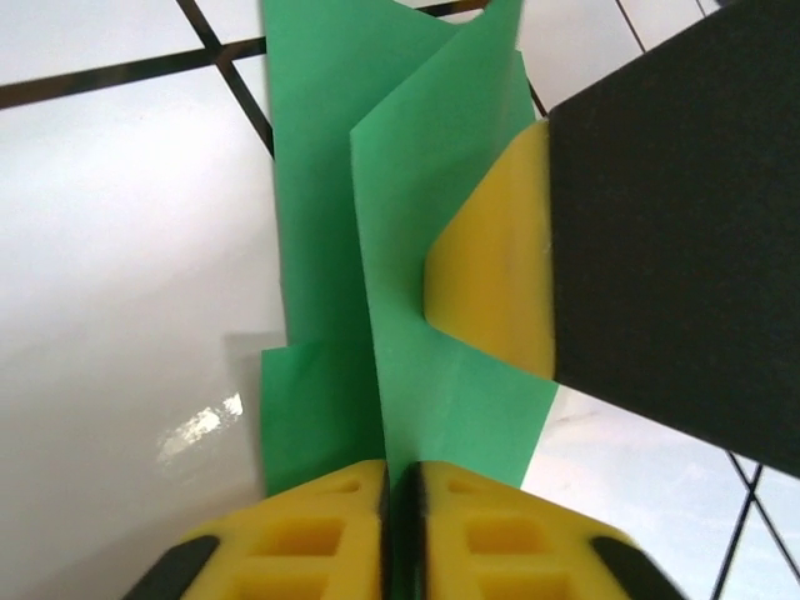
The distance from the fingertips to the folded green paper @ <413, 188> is 6cm.
